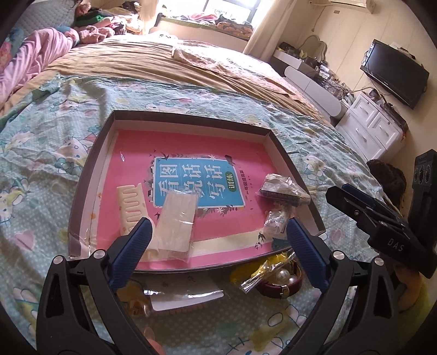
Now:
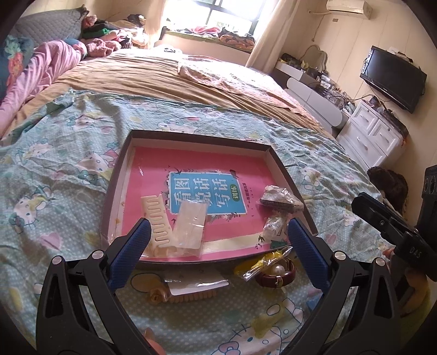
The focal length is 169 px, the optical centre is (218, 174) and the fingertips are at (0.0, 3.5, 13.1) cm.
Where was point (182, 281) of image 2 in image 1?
[166, 293]
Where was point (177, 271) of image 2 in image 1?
[162, 279]
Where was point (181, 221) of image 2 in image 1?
[166, 216]
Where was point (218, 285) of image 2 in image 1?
[210, 297]
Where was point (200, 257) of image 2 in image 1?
[188, 261]
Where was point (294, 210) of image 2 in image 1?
[299, 203]
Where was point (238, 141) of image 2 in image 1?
[234, 124]
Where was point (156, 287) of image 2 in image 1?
[136, 298]
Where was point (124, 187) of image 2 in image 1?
[102, 176]
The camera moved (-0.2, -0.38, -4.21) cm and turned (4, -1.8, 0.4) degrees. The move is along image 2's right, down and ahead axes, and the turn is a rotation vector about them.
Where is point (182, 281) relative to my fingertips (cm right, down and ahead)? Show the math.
In image 1: (166, 293)
Lens distortion: too large to triangulate
Depth ≈ 15.3 cm
Right of the camera ≈ -3.9 cm
Down from the camera ≈ 11.6 cm
From the fingertips = (right, down, depth) - fingertips = (-3.9, 11.6, 15.3) - (0.0, 3.5, 13.1) = (-3.9, 8.1, 2.2) cm
Between the fingers? no
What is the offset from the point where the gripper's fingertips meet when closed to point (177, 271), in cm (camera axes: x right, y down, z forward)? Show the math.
In image 1: (162, 279)
Lens distortion: too large to triangulate
Depth ≈ 16.8 cm
Right of the camera ≈ -4.7 cm
Down from the camera ≈ 11.3 cm
From the fingertips = (right, down, depth) - fingertips = (-4.7, 11.3, 16.8) - (0.0, 3.5, 13.1) = (-4.7, 7.8, 3.7) cm
Between the fingers? no
